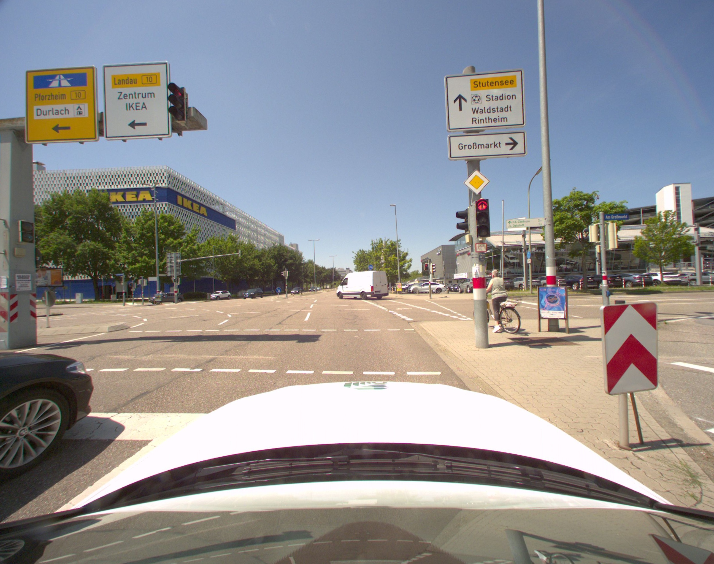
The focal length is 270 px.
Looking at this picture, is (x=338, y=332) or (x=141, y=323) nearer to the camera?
(x=338, y=332)

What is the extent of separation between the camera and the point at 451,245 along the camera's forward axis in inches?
2949

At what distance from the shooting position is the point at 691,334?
658cm

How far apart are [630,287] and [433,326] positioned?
26391mm

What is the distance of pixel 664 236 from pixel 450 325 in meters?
27.9

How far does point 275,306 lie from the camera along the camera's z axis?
732 inches

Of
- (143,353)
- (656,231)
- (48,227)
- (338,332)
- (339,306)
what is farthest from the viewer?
(48,227)

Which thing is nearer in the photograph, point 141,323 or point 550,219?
point 141,323

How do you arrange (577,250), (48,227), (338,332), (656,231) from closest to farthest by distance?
(338,332) < (577,250) < (656,231) < (48,227)

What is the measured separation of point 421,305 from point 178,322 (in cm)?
1220

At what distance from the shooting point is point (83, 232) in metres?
44.3

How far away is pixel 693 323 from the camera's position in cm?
788

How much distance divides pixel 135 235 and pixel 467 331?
5374cm

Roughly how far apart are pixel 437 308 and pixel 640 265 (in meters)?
50.6

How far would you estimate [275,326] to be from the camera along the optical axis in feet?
30.6

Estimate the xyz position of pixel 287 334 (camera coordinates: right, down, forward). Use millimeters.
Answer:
(-2199, 1578, 7901)

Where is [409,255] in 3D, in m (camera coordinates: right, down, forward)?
(5.91, -3.10, 33.36)

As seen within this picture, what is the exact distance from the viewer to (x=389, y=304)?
17404mm

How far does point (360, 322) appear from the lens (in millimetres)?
9917

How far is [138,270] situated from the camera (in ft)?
136

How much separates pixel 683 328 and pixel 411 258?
2593cm

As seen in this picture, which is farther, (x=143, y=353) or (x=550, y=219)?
(x=550, y=219)

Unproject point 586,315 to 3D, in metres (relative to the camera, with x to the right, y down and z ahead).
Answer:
(8.54, 1.32, 10.15)
